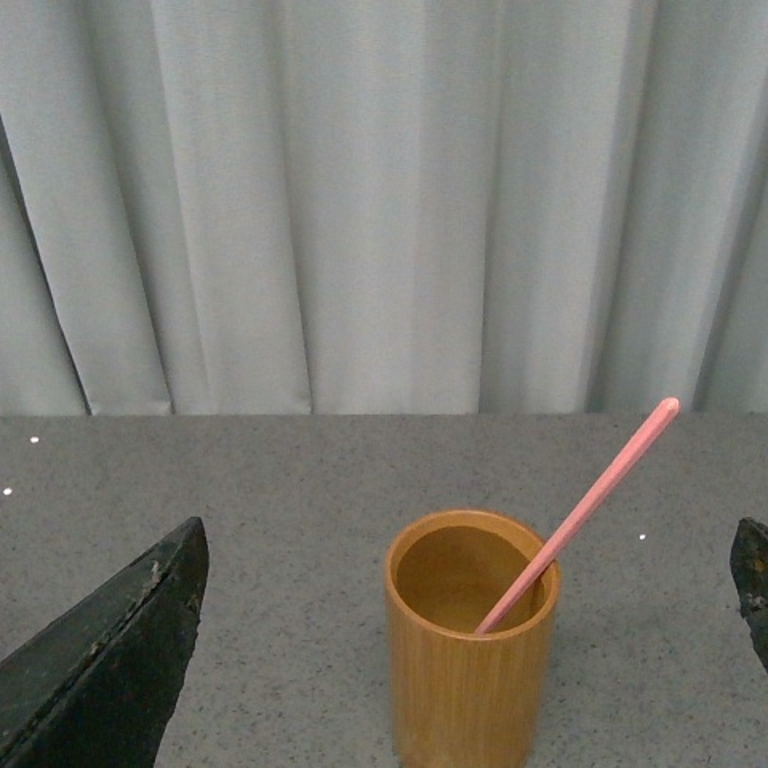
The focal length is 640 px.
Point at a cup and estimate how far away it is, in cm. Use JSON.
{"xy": [463, 687], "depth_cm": 28.5}
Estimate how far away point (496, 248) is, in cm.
60.8
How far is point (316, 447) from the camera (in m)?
0.596
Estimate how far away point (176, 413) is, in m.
0.656
